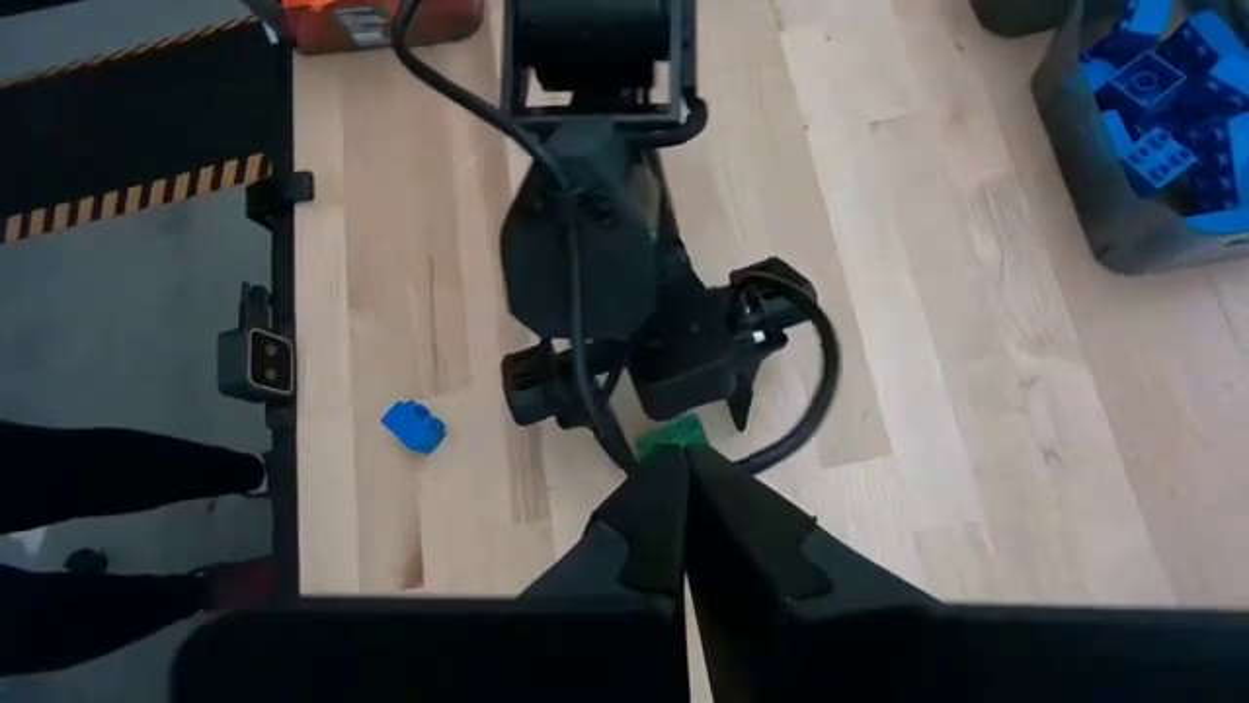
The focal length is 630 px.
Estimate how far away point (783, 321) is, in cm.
35.0
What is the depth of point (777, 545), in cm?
6.8
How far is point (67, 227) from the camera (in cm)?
158.6
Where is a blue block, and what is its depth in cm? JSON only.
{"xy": [414, 426], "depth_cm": 43.1}
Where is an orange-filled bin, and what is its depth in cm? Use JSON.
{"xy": [319, 32], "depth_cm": 53.5}
